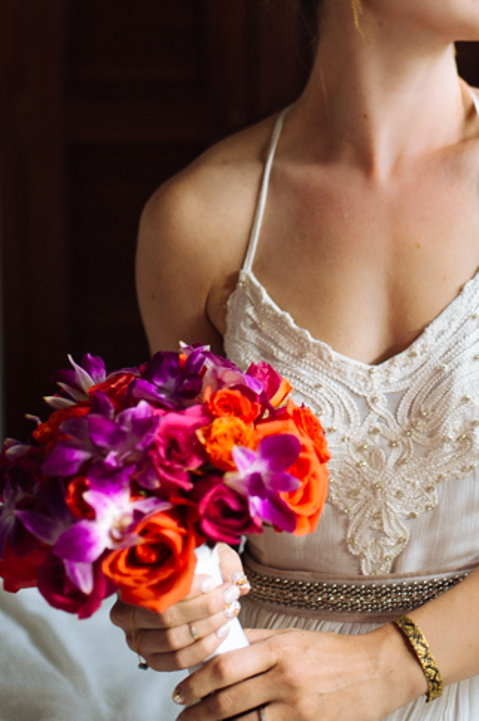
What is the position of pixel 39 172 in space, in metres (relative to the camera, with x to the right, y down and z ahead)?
(-0.44, -0.41, 3.13)

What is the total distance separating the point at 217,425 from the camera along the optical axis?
1057 millimetres

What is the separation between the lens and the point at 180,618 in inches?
44.8

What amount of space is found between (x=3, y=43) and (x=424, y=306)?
1934 mm

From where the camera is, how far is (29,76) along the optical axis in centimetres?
310

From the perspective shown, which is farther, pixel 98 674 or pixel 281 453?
pixel 98 674

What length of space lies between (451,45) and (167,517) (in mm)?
623

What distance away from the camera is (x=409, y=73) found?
4.79 ft

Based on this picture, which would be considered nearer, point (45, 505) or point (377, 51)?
point (45, 505)

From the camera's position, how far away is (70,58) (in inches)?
122

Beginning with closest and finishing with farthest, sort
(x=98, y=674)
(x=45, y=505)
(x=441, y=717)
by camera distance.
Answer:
(x=45, y=505) < (x=441, y=717) < (x=98, y=674)

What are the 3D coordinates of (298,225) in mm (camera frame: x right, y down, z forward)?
(61, -140, 1471)

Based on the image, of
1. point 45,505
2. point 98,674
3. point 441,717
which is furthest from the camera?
point 98,674

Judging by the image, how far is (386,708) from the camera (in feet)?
4.06

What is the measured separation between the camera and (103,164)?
3141 millimetres

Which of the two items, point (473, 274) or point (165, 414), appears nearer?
point (165, 414)

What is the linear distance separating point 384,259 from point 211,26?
1.75 metres

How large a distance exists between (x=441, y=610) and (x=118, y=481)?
371mm

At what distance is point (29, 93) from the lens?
10.2 ft

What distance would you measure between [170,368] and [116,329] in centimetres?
209

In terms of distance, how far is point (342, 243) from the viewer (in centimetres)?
144

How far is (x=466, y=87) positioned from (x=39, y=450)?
2.28 ft

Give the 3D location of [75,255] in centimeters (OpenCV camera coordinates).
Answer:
(-36, -24, 319)
